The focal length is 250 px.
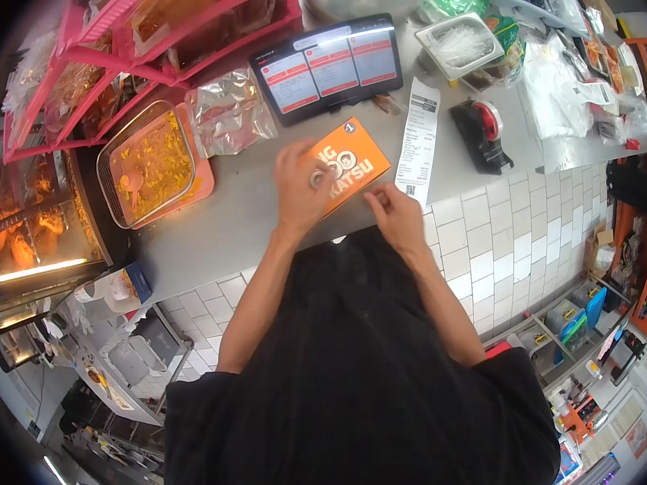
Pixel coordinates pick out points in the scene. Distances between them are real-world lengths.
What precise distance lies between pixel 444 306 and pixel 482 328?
1.62 m

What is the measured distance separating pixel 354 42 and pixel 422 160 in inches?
10.62

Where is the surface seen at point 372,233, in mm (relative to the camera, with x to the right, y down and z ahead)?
(105, -18, 525)

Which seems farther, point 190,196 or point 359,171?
point 190,196

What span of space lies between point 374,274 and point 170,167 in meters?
0.49

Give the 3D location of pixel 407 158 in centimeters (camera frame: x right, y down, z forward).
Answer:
(16.5, -16.8, 45.4)

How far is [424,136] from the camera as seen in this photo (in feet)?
1.44

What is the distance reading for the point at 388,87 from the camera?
40.1cm

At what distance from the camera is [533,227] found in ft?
4.49

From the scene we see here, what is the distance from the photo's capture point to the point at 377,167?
41.2 centimetres

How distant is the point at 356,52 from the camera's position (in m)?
0.33

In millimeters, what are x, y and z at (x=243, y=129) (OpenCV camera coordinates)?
(-162, -222, 440)

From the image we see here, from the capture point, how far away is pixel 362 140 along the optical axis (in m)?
0.40

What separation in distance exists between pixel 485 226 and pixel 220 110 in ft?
5.43

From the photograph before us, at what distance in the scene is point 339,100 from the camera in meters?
0.41

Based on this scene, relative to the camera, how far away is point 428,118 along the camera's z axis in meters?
0.42

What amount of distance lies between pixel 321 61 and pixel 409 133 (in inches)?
8.51

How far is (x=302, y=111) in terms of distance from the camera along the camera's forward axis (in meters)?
0.42

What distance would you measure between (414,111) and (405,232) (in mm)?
245

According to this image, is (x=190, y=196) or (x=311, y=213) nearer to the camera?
(x=311, y=213)

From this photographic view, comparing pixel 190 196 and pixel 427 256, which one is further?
pixel 190 196
